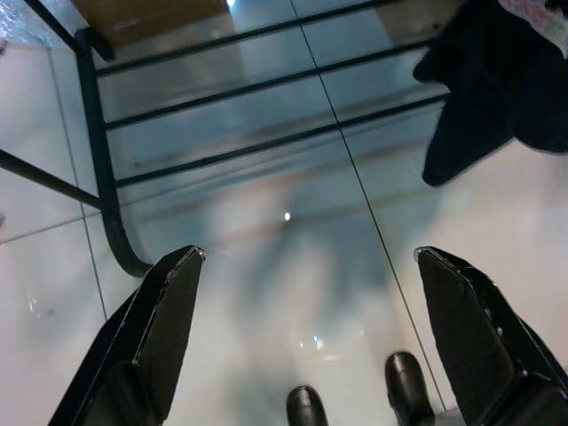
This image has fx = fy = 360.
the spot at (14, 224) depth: 73.0 cm
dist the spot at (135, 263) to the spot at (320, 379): 39.6 cm
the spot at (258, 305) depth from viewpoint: 69.2 cm
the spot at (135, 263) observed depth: 63.1 cm
